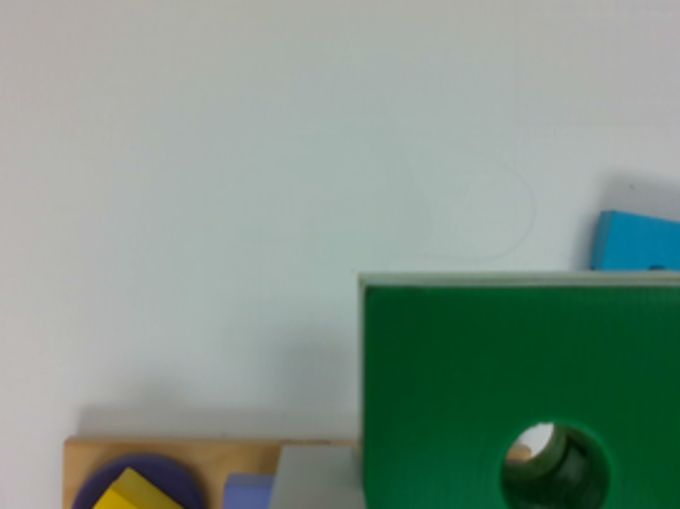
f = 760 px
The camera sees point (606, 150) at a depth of 47.0 centimetres.
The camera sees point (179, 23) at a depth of 46.3 centimetres.
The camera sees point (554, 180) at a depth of 47.0 centimetres.
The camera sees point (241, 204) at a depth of 46.7 centimetres.
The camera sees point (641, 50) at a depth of 46.8 centimetres.
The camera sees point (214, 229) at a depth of 46.7 centimetres.
